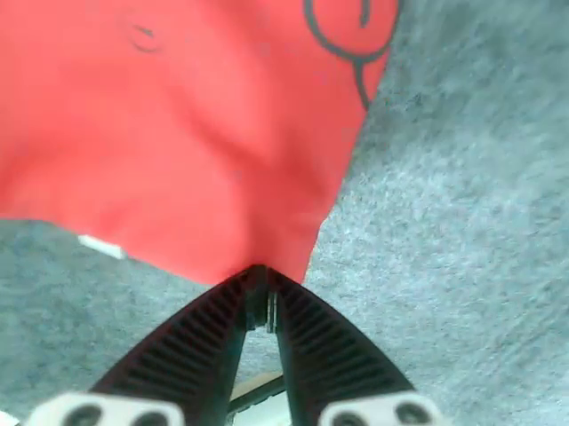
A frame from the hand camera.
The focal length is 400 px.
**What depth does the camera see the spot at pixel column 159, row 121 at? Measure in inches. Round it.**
5 inches

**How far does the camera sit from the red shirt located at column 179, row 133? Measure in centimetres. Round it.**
13 centimetres

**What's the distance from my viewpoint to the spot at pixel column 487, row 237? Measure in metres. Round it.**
0.17 metres

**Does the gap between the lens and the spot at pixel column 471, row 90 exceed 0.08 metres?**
yes

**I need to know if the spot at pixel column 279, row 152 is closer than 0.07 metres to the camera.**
no

